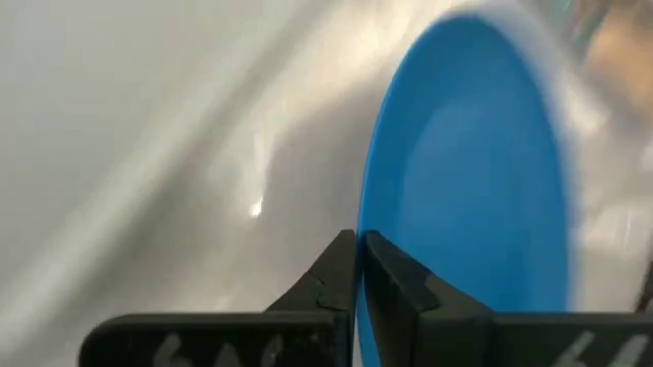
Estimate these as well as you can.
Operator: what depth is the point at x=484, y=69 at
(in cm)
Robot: 15.4
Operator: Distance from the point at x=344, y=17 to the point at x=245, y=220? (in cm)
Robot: 13.3
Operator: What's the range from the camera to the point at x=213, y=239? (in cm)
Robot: 16.6
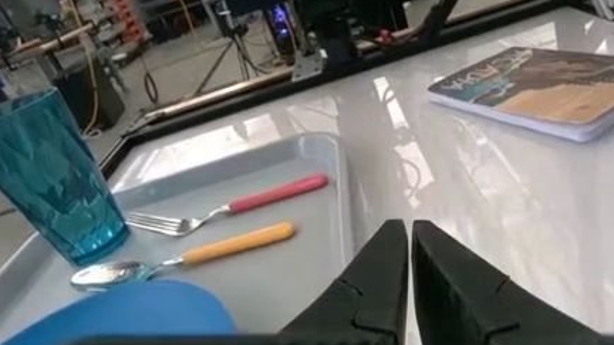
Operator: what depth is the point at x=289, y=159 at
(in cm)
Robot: 51.8
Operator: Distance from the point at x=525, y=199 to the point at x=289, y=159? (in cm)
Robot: 27.0
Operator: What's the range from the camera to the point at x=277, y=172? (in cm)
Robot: 50.3
